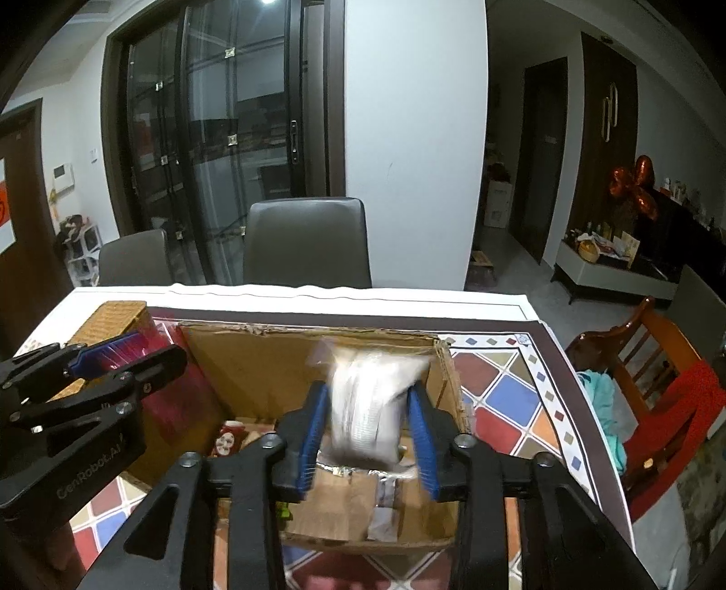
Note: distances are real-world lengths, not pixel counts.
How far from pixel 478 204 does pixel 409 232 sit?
350mm

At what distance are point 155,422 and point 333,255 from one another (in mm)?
665

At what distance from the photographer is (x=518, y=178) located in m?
2.584

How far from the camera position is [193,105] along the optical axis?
951 millimetres

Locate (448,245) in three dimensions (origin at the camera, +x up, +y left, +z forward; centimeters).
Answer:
(31.4, -38.3, 125.6)

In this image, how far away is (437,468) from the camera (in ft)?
0.211

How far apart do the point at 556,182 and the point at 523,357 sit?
94.53 inches

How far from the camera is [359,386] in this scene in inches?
4.10

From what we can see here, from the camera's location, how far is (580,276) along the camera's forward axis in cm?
161.2

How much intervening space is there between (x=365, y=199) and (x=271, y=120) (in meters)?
0.612

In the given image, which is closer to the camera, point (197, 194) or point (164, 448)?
point (164, 448)

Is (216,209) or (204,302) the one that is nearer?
(204,302)

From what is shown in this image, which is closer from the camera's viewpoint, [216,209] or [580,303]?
[216,209]

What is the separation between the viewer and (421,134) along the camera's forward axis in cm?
96.5

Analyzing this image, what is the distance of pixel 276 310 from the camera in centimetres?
49.2

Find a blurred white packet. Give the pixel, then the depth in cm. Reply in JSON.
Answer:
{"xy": [368, 409], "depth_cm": 9.9}

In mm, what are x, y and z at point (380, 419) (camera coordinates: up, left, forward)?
(-39, -5, 98)

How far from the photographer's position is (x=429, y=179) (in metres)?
1.082
